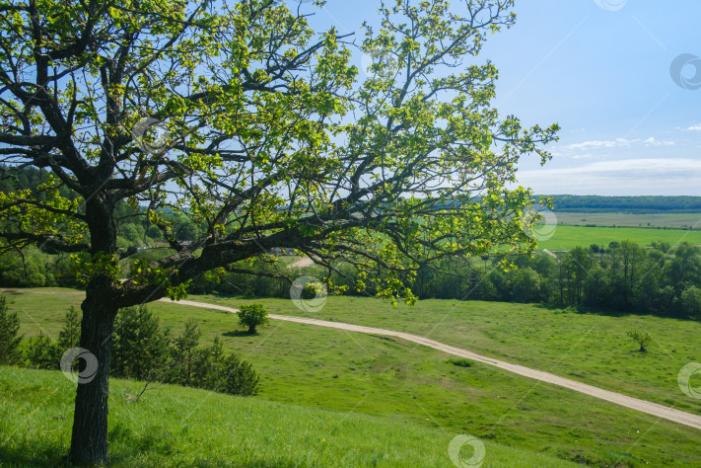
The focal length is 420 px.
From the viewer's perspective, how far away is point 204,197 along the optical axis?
29.1 feet

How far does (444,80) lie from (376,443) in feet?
39.3

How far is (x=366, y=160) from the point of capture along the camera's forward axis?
918cm

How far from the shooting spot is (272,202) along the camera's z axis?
878cm

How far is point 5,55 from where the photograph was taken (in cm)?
801

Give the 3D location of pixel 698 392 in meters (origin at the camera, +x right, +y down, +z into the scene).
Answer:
(45.34, 20.58, 52.91)

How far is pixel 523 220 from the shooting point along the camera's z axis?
8.83 meters

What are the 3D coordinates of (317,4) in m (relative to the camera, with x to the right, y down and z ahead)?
(-0.86, -6.15, 11.25)

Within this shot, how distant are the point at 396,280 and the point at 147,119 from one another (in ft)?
19.9

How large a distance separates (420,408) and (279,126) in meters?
40.6

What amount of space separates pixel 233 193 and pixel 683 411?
58.3 m

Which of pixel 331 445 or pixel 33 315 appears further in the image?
pixel 33 315

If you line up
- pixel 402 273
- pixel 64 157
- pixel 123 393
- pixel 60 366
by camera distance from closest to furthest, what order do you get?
pixel 64 157, pixel 402 273, pixel 123 393, pixel 60 366

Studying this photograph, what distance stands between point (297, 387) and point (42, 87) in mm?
44234

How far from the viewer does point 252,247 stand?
8600 millimetres

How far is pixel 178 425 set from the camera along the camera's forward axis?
13.4 metres

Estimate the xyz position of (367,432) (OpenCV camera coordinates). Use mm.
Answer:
(716, 8180, 17241)

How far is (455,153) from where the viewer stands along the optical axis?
9.24m

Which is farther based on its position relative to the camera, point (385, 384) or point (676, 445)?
point (385, 384)

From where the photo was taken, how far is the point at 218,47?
30.1 feet

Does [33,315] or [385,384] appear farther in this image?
[33,315]

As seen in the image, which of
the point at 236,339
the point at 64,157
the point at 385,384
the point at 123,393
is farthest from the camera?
the point at 236,339

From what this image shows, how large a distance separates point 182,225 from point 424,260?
575 centimetres
